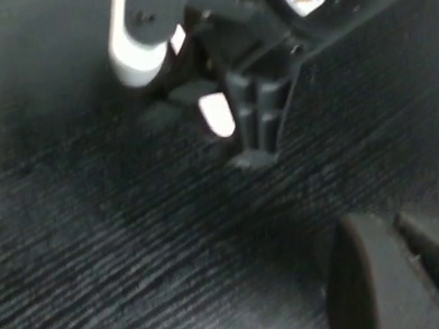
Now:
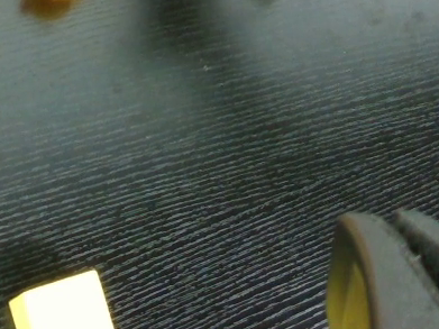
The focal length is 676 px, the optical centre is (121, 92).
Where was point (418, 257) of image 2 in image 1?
on the gripper
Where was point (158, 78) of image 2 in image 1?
out of view
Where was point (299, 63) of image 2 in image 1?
[51, 19]
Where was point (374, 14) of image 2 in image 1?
out of view
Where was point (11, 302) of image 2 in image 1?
out of view
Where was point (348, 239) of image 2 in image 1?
on the gripper
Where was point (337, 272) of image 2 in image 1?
on the gripper
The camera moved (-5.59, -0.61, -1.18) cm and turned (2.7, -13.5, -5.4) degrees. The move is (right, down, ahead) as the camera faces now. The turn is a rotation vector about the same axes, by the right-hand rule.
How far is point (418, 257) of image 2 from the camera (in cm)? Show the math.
Match in image 1: it moves with the camera, so can't triangulate
Estimated depth ~ 9.4 cm
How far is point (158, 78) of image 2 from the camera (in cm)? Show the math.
Match in image 1: out of view, so can't triangulate
Estimated depth ~ 41.3 cm
